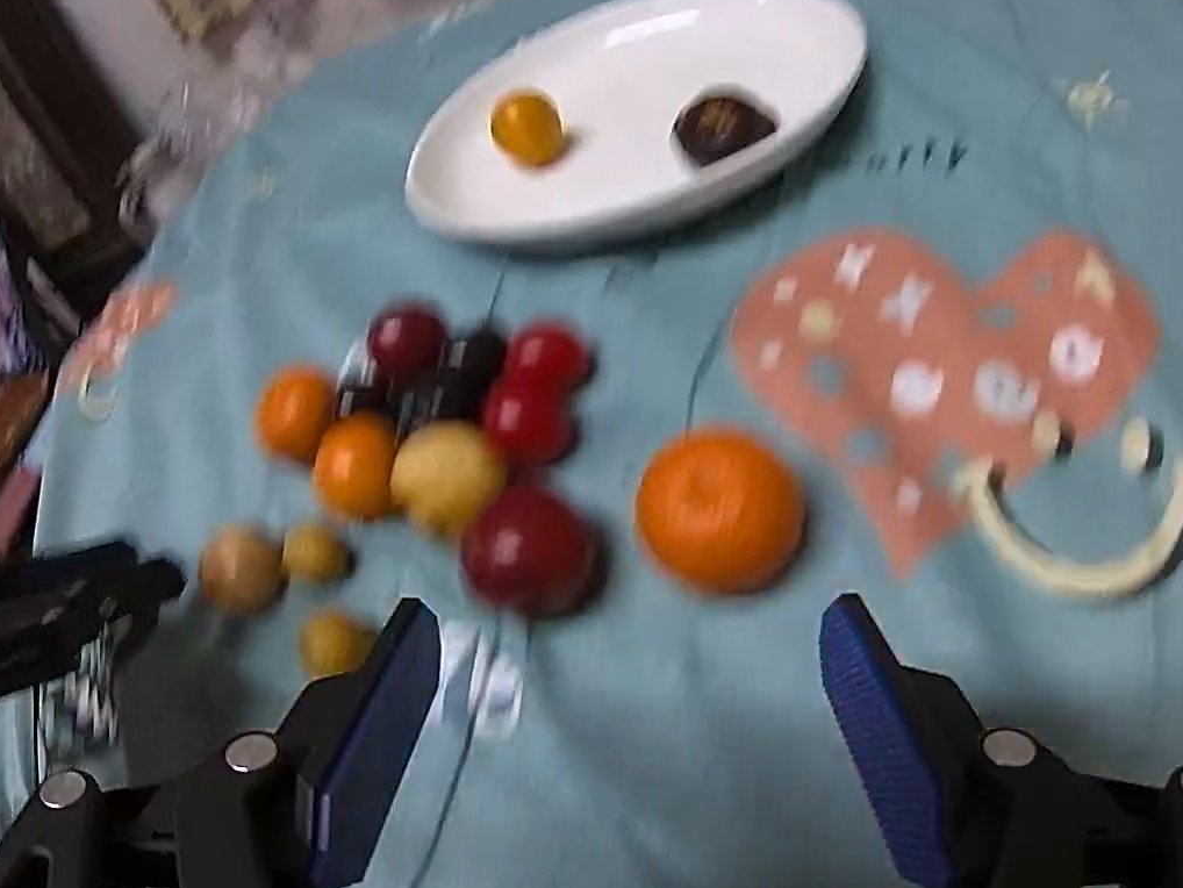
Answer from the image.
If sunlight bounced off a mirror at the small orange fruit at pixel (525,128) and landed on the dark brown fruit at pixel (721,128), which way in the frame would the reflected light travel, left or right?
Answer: Right.
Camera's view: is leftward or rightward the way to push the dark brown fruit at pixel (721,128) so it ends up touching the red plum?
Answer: Leftward.
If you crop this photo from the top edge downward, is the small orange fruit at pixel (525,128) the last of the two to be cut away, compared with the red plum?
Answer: No.
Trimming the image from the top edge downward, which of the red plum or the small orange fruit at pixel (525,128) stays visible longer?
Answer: The red plum.
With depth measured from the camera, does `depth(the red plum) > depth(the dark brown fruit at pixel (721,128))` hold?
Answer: No.
